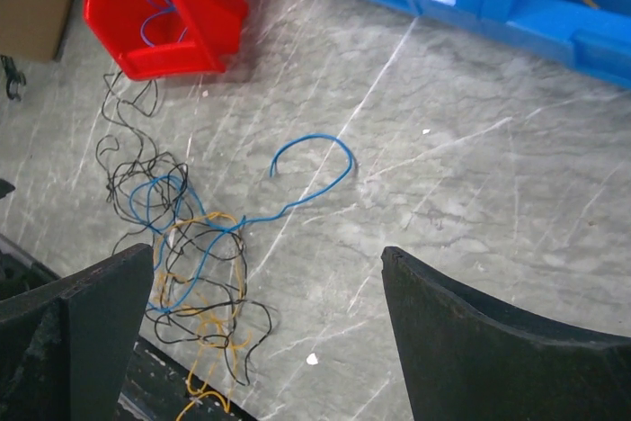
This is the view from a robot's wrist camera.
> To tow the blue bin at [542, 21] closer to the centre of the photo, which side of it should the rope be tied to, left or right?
left
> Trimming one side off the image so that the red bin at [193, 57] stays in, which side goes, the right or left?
right
